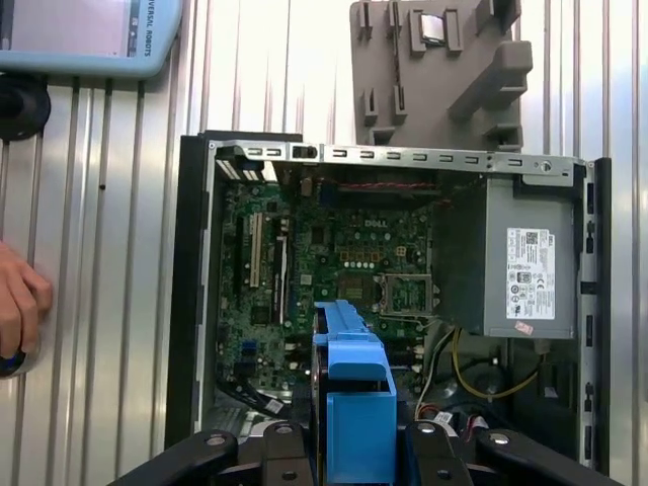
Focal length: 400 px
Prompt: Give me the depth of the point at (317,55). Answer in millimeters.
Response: About 510 mm.

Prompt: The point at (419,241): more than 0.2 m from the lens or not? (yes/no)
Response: Yes.

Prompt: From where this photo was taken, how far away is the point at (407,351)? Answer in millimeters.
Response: About 470 mm.

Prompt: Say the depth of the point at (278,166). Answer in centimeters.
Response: About 36.8 cm.

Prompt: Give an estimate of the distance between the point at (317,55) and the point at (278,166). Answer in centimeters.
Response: About 22.6 cm.

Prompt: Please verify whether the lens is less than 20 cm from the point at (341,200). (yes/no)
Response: No.

